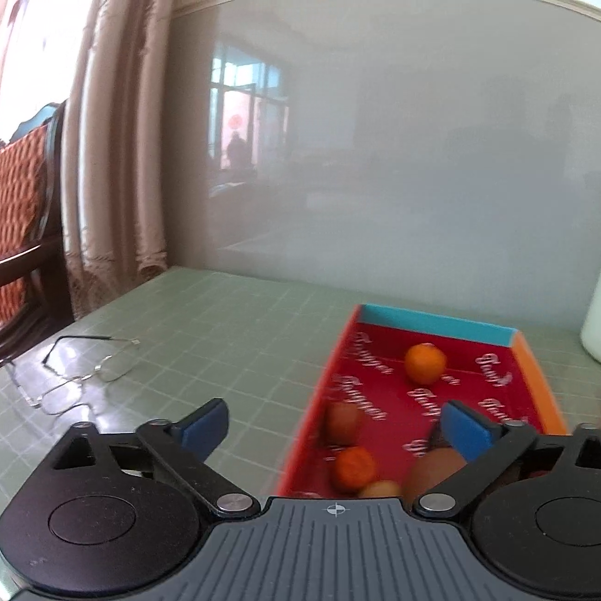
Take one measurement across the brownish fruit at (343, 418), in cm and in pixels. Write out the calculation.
Physical size: about 3.0 cm
Opposite edges: (340, 445), (346, 402)
Size in the image = sqrt((346 - 340)^2 + (445 - 402)^2) = 43 px
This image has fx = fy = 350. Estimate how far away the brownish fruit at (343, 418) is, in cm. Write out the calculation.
Depth = focal length * physical size / size in the image = 350 * 3.0 / 43 = 24.4 cm
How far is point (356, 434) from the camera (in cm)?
23.1
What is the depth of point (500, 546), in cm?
4.5
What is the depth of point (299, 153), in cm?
49.4
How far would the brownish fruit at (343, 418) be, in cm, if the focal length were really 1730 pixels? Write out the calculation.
Depth = focal length * physical size / size in the image = 1730 * 3.0 / 43 = 120.7 cm
